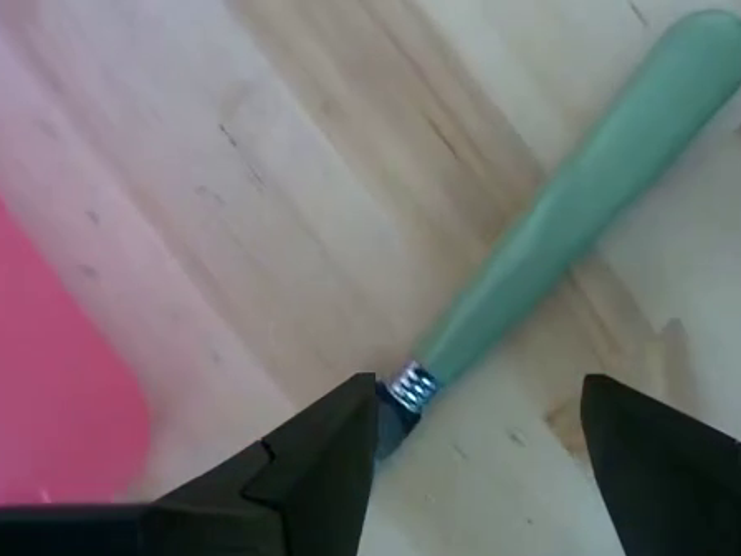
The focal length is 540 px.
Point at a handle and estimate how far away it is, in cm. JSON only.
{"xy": [695, 68], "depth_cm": 10.3}
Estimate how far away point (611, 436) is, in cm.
9.2
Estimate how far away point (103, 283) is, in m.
0.12
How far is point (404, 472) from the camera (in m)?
0.12
